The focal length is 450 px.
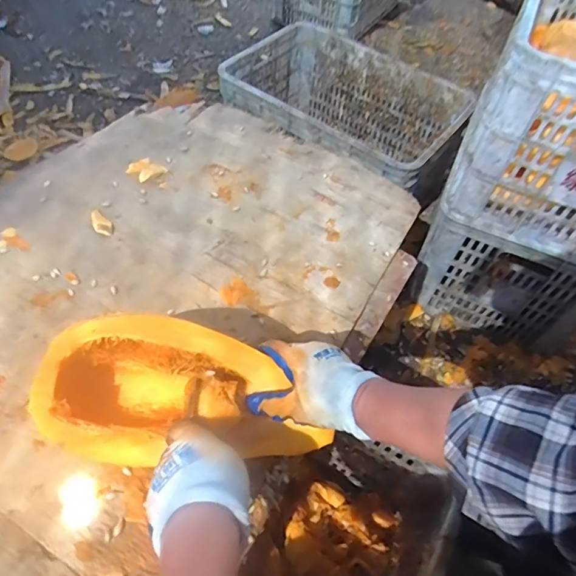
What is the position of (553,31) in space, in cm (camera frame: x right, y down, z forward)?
(55.1, -53.3, 92.6)

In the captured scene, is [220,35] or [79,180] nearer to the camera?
[79,180]

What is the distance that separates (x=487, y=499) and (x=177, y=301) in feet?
1.430

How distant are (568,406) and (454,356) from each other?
25.64 inches

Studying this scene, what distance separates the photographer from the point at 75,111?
4.571 ft

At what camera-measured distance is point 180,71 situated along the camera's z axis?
160.0 cm

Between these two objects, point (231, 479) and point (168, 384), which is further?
point (168, 384)

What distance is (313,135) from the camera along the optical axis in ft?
3.218

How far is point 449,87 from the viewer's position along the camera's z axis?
1.081m

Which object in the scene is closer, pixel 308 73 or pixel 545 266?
pixel 545 266

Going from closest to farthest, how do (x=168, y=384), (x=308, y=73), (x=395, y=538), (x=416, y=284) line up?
(x=168, y=384), (x=395, y=538), (x=416, y=284), (x=308, y=73)

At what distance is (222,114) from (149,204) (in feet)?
1.010

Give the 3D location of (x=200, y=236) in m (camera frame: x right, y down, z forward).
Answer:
(-0.136, -0.079, 0.690)

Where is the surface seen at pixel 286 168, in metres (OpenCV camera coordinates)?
(-0.003, -0.214, 0.801)

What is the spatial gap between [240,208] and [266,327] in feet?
0.751

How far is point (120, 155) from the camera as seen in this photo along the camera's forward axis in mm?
811

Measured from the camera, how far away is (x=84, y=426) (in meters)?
0.435

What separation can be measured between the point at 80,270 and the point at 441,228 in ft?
2.047

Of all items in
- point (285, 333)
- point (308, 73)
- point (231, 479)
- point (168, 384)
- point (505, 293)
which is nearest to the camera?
point (231, 479)

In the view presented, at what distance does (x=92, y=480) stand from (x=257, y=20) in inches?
74.85

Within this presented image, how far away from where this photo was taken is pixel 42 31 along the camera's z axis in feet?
5.510

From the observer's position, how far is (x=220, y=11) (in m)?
1.941

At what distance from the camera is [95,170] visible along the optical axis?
30.91 inches
